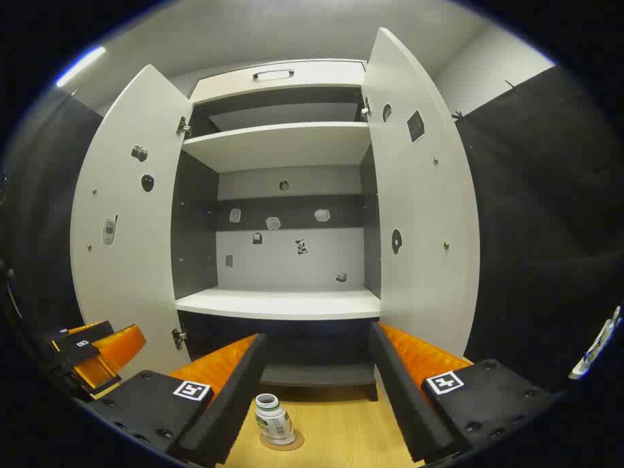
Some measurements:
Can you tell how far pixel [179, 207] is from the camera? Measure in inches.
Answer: 19
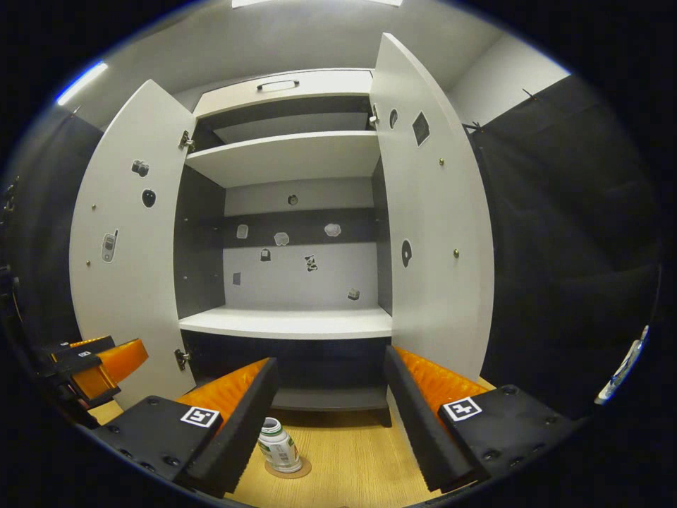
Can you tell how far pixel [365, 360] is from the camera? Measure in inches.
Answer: 28
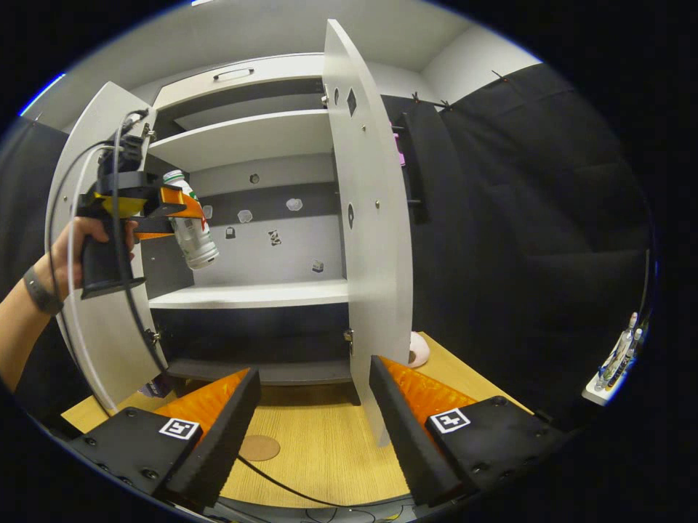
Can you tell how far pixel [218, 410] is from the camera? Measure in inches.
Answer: 3
